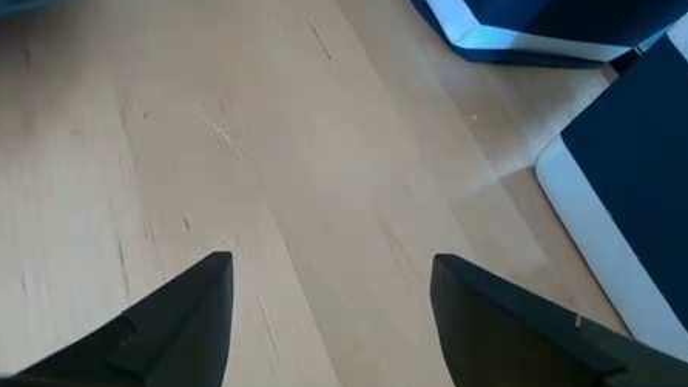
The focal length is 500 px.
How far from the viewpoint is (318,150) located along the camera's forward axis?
0.733 feet

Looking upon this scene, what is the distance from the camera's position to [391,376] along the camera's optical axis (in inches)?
7.14

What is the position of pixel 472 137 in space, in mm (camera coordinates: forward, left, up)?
(290, -71, 31)

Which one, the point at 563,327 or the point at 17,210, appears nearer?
the point at 563,327

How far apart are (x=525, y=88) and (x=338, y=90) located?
162mm

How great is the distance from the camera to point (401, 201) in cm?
23.3

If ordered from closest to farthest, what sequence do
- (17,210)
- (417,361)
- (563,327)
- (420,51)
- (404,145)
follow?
(563,327)
(17,210)
(417,361)
(404,145)
(420,51)

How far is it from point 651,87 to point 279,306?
7.62 inches

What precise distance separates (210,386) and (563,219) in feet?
0.801

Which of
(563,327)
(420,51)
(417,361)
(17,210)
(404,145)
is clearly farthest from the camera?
(420,51)

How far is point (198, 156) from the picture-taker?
0.188 m

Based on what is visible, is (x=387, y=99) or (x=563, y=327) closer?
(x=563, y=327)

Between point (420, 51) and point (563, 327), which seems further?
point (420, 51)

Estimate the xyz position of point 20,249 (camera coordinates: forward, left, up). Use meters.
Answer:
(0.138, 0.095, -0.016)

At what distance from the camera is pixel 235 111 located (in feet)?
0.692

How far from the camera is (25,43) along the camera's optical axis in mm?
176

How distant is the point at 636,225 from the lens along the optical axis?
0.250 meters

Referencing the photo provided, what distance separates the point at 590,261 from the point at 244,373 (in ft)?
0.650

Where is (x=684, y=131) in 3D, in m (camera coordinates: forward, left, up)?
(0.229, -0.145, 0.026)

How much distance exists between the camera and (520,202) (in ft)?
0.916

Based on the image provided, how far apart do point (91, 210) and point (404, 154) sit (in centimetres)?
15.0

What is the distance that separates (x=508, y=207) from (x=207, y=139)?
0.161 metres

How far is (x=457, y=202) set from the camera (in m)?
0.253
